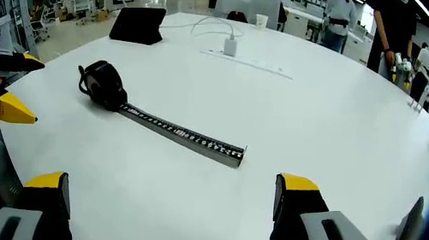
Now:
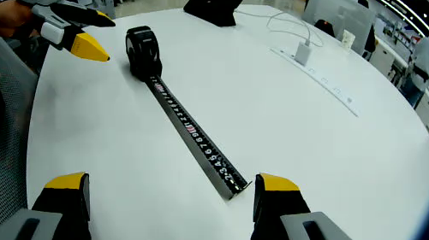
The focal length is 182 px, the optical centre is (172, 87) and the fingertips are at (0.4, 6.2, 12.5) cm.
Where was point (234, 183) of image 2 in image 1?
[235, 153]
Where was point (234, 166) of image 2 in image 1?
[228, 143]
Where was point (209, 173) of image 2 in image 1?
[213, 157]
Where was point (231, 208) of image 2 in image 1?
[241, 171]
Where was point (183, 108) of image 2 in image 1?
[164, 120]
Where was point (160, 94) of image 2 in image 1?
[138, 116]
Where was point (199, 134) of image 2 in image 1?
[189, 134]
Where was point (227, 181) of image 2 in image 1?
[230, 155]
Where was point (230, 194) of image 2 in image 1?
[237, 162]
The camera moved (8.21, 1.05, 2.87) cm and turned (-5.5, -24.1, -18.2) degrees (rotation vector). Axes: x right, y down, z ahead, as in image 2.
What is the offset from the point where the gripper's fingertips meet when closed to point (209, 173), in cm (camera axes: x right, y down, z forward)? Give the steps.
In image 1: (213, 157)
Lens distortion: noticeable, but triangulation still works here
Without the rotation = (213, 157) rotated by (5.5, 24.1, 18.2) degrees = (275, 172)
Parallax in x = 275 - 209 = 66 px
Pixels from centre = 275 - 172 = 103 px
Depth = (focal length * move right - pixels from centre * move ahead) / parallax = (182 * 8.21 - 103 * 2.87) / 66 = (1494.22 - 295.61) / 66 = 1198.61 / 66 = 18.2 cm
Right of the camera ~ 4.0 cm
Down from the camera ~ 9.6 cm
Offset = (right, down, depth) - fingertips = (4.0, 9.6, 18.2) - (0.4, 6.2, 12.5) = (3.6, 3.4, 5.7) cm
Between the fingers? no
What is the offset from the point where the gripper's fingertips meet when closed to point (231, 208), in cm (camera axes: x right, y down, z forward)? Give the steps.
In image 1: (241, 171)
Lens distortion: noticeable, but triangulation still works here
Without the rotation = (241, 171) rotated by (5.5, 24.1, 18.2) degrees = (306, 203)
Parallax in x = 306 - 231 = 75 px
Pixels from centre = 306 - 172 = 134 px
Depth = (focal length * move right - pixels from centre * move ahead) / parallax = (182 * 8.21 - 134 * 2.87) / 75 = (1494.22 - 384.58) / 75 = 1109.64 / 75 = 14.8 cm
Right of the camera ~ 6.0 cm
Down from the camera ~ 12.5 cm
Offset = (right, down, depth) - fingertips = (6.0, 12.5, 14.8) - (0.4, 6.2, 12.5) = (5.6, 6.3, 2.3) cm
Between the fingers? no
